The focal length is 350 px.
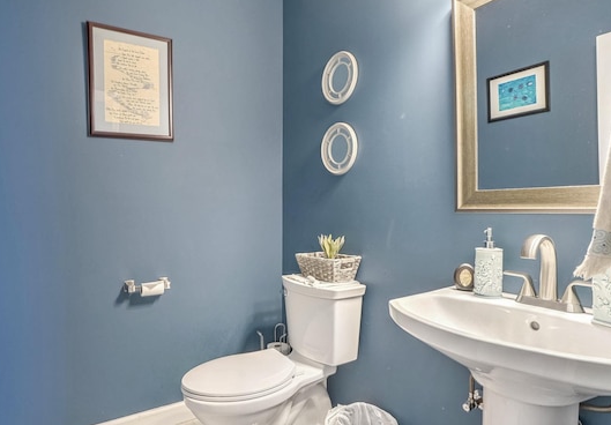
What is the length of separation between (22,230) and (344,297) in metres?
1.44

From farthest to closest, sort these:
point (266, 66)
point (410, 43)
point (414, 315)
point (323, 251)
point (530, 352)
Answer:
point (266, 66), point (323, 251), point (410, 43), point (414, 315), point (530, 352)

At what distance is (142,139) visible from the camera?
1799mm

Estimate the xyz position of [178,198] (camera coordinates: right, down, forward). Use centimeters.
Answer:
(-69, -8, 190)

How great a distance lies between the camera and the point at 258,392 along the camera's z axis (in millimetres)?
1288

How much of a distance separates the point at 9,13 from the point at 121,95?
1.66ft

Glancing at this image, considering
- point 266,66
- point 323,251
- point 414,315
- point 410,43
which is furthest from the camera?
point 266,66

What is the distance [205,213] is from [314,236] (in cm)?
63

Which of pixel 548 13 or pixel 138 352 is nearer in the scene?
pixel 548 13

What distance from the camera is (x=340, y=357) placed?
1.56 metres

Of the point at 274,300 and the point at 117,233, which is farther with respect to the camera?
the point at 274,300

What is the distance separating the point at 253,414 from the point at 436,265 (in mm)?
880

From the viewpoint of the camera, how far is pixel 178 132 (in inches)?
74.5

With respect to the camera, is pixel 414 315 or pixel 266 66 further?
pixel 266 66

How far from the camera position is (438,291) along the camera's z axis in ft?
4.01

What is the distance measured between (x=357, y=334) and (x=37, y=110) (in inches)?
69.5

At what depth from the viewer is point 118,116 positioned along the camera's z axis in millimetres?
1736

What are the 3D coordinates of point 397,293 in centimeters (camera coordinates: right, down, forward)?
(39, 35, 147)

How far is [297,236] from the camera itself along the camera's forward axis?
2.10 m

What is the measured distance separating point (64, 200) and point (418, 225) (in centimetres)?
159

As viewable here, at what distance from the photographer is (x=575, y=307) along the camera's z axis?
3.01ft

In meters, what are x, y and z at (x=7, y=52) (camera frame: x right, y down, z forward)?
(-1.28, -0.69, 1.51)

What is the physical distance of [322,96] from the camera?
1881 millimetres
